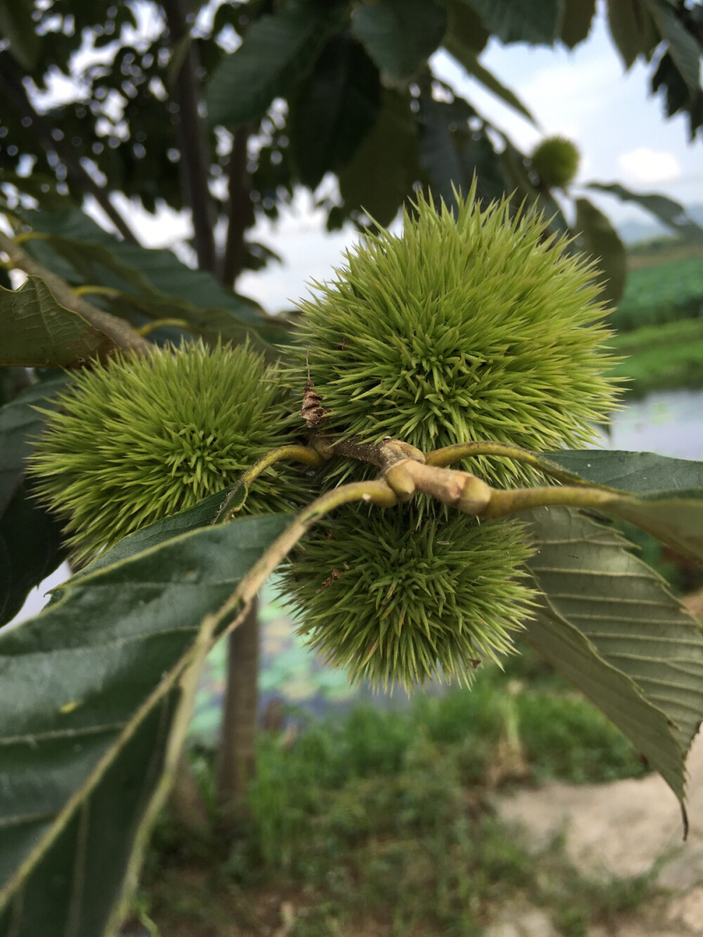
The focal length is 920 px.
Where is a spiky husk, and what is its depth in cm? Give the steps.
Position in the image: (460, 337)
Edge pixels: (302, 325), (606, 348)
Apparent size = √((606 - 302)² + (348 - 325)²) = 305 px
Physical size ≈ 6.6 cm
Distance from the camera = focal length × physical size / apparent size = 920 × 6.6 / 305 = 19.9 cm
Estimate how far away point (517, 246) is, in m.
0.20
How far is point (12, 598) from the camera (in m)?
0.22
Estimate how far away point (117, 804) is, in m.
0.15
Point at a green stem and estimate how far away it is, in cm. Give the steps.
Position in the image: (294, 537)
Edge pixels: (215, 614), (382, 481)
Apparent size = √((382 - 215)² + (614 - 481)²) = 213 px
Physical size ≈ 3.9 cm
Distance from the camera = focal length × physical size / apparent size = 920 × 3.9 / 213 = 16.8 cm
